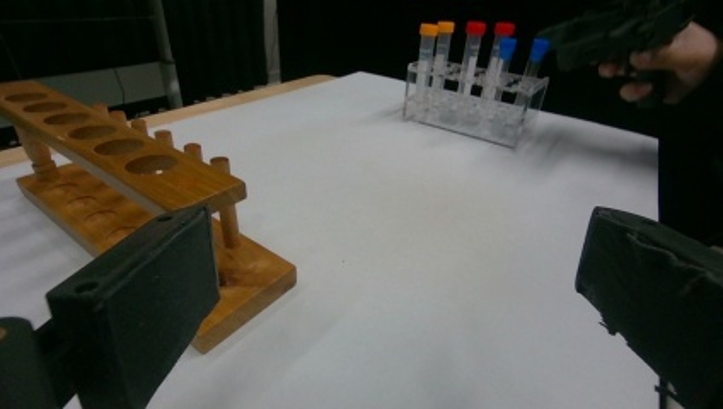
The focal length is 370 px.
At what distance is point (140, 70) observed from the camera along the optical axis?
1.577 meters

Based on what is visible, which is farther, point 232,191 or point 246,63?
point 246,63

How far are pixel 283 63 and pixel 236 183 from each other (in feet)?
5.112

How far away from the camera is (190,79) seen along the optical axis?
223.1 centimetres

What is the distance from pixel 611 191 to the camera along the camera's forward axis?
1.186 feet

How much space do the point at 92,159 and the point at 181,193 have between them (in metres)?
0.059

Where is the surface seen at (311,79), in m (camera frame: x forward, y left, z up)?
(0.735, 0.097, 0.250)

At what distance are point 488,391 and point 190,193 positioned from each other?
0.537 ft

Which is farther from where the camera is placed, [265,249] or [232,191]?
[265,249]

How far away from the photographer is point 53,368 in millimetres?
51

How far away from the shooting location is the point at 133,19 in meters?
1.815

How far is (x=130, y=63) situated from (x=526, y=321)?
7.515ft

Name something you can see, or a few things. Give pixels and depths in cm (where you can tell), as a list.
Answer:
- clear plastic rack (474, 109)
- empty wooden tube rack (128, 183): 15.7 cm

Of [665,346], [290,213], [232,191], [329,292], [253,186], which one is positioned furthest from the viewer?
[253,186]

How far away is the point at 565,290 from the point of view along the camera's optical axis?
23.8 cm

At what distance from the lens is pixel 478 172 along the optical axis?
379mm

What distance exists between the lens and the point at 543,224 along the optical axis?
304 millimetres

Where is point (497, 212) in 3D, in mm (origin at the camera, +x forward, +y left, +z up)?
(316, -117, -7)
